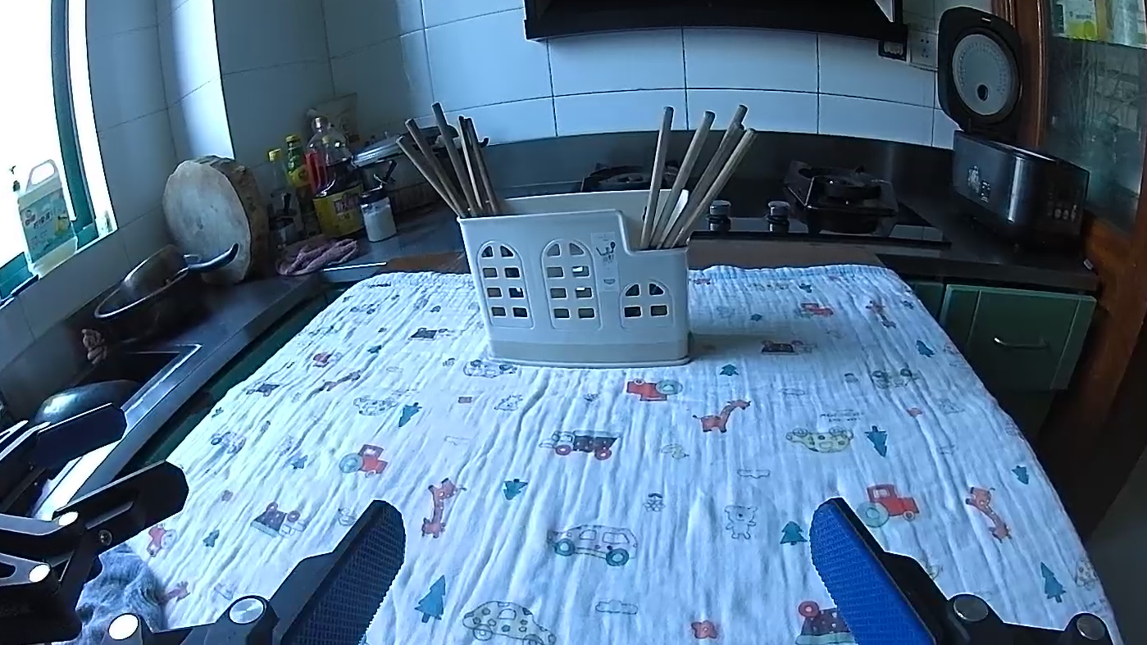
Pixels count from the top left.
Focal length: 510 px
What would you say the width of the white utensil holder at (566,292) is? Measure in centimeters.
About 18.5 centimeters across.

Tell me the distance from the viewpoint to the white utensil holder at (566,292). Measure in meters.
Maybe 0.424 meters.

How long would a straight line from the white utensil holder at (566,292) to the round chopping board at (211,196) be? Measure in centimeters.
About 87.6 centimeters.

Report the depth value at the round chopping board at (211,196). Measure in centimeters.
That's 75.3 centimeters.

